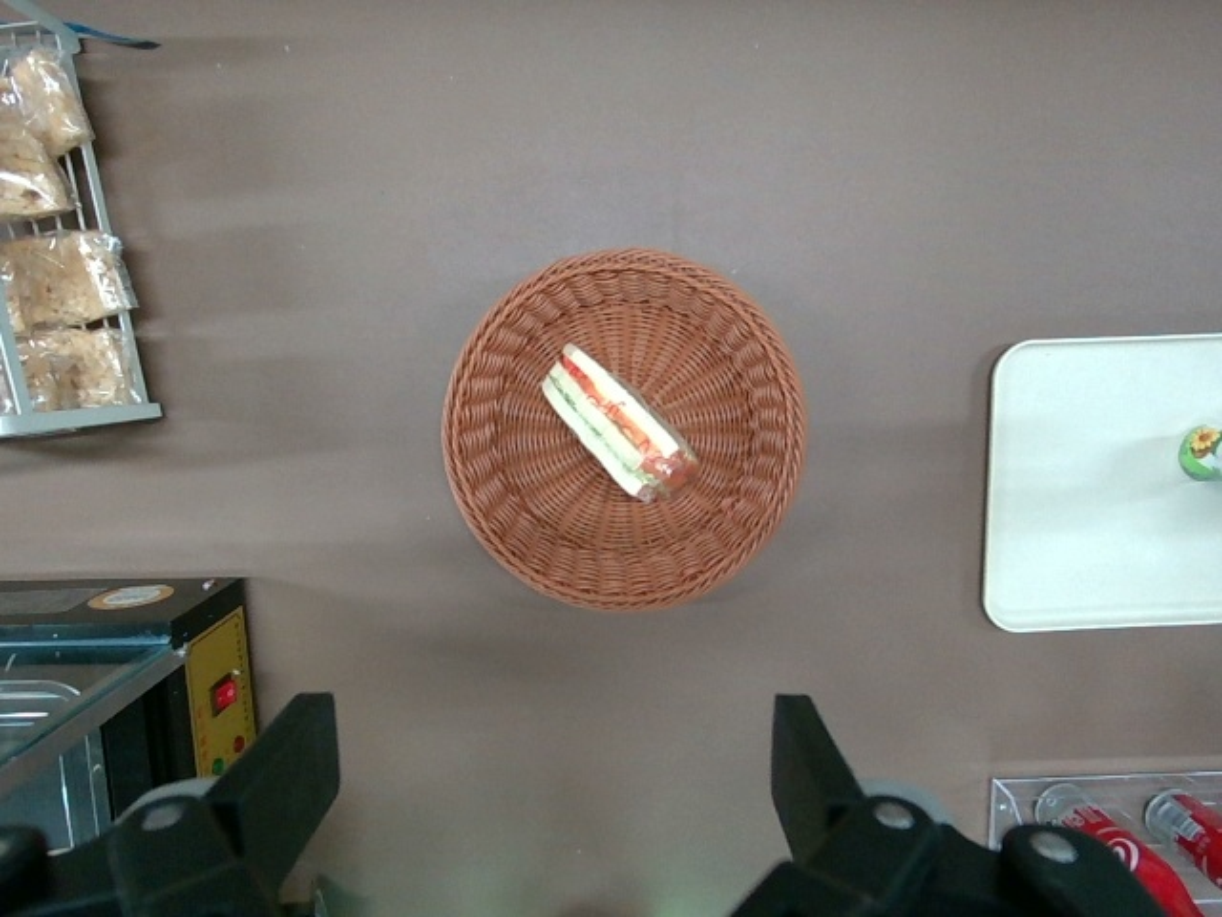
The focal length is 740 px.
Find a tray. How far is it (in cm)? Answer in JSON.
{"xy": [1089, 499], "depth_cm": 63.8}
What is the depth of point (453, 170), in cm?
58.9
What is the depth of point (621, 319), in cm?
59.4
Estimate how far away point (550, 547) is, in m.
0.611
